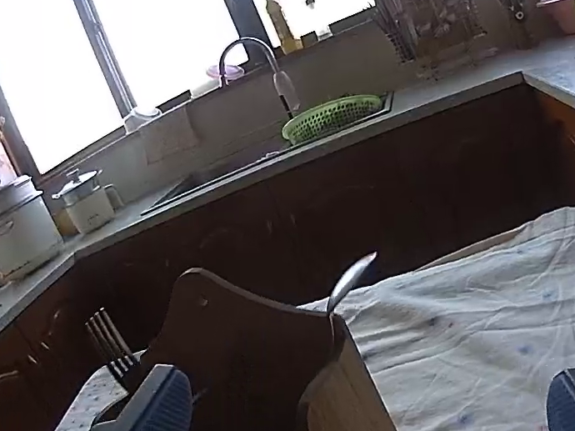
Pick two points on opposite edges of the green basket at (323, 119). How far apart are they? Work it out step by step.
True span ≈ 30.0 cm
Edge pixels: (282, 135), (382, 97)
Span in pixels = √((382 − 282)² + (135 − 97)²) = 107 px
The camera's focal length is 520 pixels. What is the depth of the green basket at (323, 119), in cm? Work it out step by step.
Distance from the camera = focal length × true span / span in pixels = 520 × 30.0 / 107 = 145.8 cm
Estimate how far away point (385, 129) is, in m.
1.25
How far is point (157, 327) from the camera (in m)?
1.53
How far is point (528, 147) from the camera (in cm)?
123.8
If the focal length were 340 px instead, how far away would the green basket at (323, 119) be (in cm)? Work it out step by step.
Distance from the camera = focal length × true span / span in pixels = 340 × 30.0 / 107 = 95.3 cm
